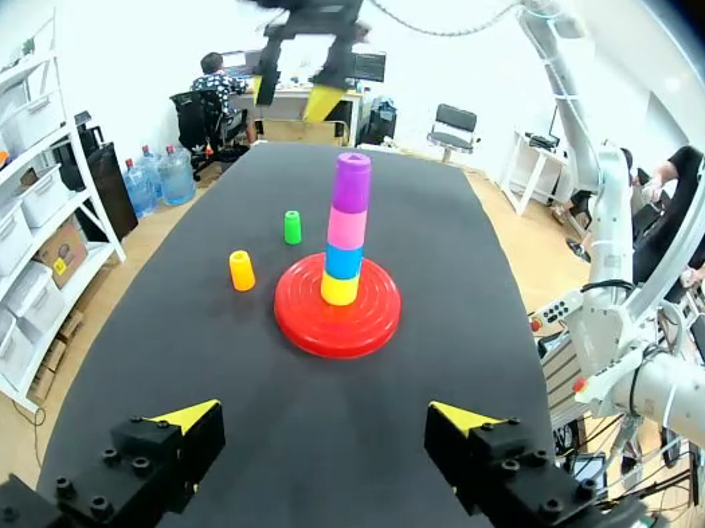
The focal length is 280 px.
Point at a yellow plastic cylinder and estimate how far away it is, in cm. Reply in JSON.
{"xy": [239, 259], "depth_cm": 37.1}
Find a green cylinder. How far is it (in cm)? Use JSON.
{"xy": [290, 219], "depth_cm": 44.1}
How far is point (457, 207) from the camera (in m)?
0.600
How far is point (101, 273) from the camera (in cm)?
138.2
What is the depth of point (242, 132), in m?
2.082
